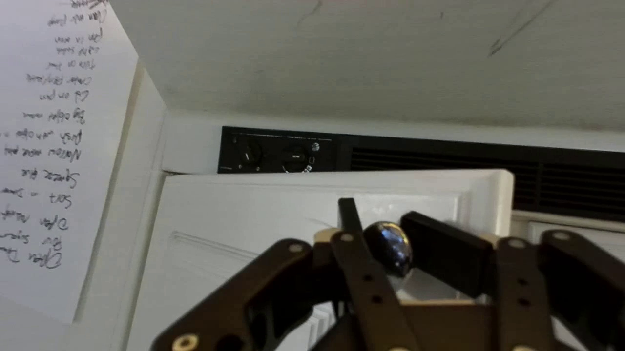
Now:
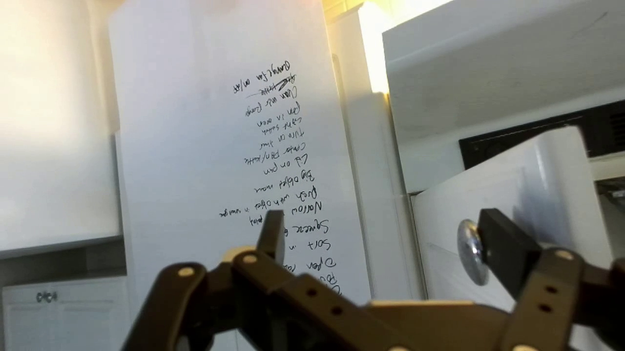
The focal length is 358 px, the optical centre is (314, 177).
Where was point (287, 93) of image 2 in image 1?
[95, 15]
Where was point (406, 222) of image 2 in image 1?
[151, 202]
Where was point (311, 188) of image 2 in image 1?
[78, 132]
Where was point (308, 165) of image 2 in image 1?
[84, 104]
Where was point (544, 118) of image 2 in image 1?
[301, 130]
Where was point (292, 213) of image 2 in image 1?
[48, 154]
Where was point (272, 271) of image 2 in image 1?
on the gripper
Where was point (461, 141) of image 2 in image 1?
[223, 128]
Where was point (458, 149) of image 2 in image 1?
[220, 136]
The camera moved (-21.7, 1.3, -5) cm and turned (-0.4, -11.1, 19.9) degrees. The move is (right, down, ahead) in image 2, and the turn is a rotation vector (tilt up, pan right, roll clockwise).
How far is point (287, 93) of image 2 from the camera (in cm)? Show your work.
Same point in image 1: (95, 15)
Lens distortion: small
With the camera's turn undone = (95, 15) rotated by (0.4, 11.1, -19.9) degrees = (143, 93)
Parallax in x = 143 - 287 = -144 px
Pixels from centre = 143 - 314 = -171 px
Depth = (focal length * move right - pixels from centre * move ahead) / parallax = (358 * (-21.7) - (-171) * (-5)) / (-144) = (-7768.6 - 855) / (-144) = -8623.6 / (-144) = 59.9 cm
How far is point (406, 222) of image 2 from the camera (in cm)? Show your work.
Same point in image 1: (151, 202)
Lens distortion: small
With the camera's turn undone = (151, 202) rotated by (0.4, 11.1, -19.9) degrees = (244, 237)
Parallax in x = 244 - 406 = -162 px
Pixels from centre = 244 - 314 = -70 px
Depth = (focal length * move right - pixels from centre * move ahead) / parallax = (358 * (-21.7) - (-70) * (-5)) / (-162) = (-7768.6 - 350) / (-162) = -8118.6 / (-162) = 50.1 cm
